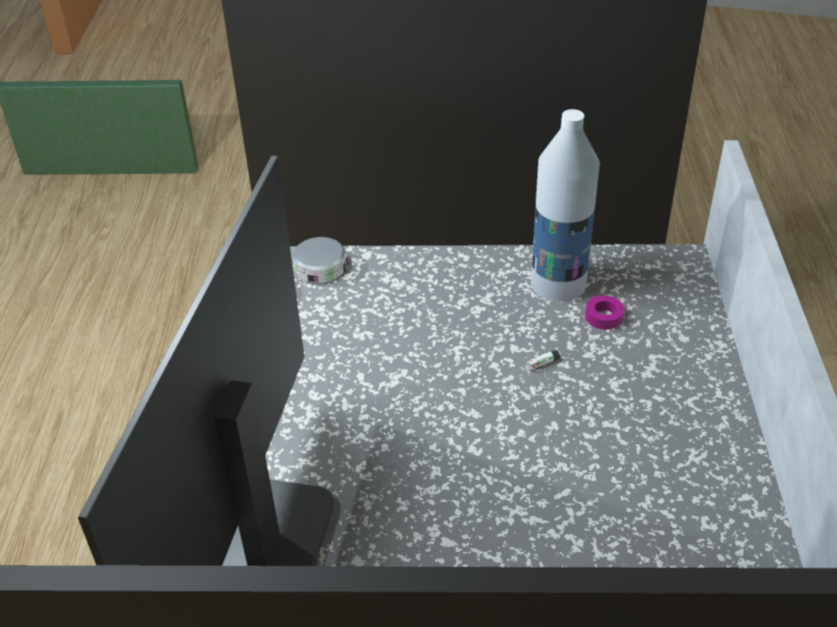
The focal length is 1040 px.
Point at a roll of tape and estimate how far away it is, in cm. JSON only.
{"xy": [604, 319], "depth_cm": 158.5}
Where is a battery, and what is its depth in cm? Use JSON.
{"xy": [543, 359], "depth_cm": 153.3}
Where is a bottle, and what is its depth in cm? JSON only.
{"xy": [564, 212], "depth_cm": 153.2}
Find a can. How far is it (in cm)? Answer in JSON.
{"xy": [320, 260], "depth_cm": 168.3}
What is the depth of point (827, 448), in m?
1.188
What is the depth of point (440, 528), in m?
1.327
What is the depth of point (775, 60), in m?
3.571
